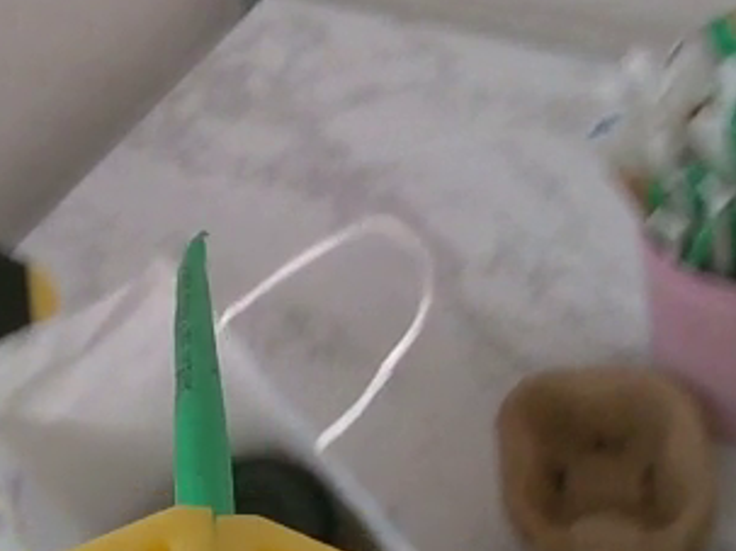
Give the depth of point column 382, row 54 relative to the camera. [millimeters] About 921 millimeters.
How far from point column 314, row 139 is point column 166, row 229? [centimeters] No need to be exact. About 16 centimeters.
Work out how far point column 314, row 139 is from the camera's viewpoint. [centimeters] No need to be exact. About 87 centimeters.
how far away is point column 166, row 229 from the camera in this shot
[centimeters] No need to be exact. About 85 centimeters.
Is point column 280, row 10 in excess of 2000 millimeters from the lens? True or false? False.
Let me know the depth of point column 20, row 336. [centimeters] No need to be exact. About 48 centimeters.
